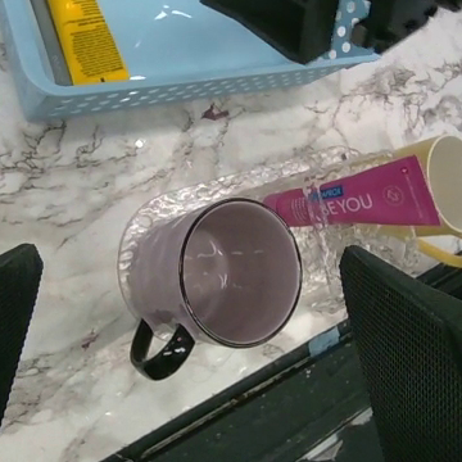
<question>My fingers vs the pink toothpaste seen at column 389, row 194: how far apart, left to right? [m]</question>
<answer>0.120 metres to the right</answer>
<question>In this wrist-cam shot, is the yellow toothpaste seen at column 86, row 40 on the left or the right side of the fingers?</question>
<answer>left</answer>
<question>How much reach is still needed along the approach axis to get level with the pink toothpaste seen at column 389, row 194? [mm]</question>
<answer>approx. 123 millimetres</answer>
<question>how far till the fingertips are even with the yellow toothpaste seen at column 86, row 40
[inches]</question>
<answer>approx. 9.0 inches</answer>
